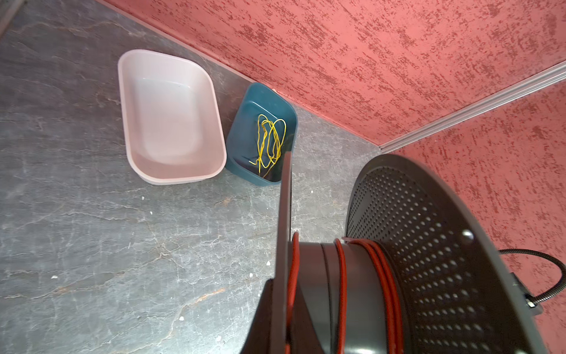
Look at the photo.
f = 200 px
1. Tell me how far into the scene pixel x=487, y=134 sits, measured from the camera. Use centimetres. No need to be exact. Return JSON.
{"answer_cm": 69}
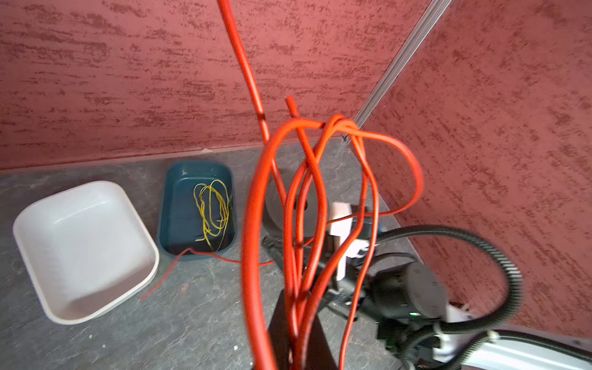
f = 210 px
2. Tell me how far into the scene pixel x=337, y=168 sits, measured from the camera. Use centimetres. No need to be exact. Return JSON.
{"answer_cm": 84}
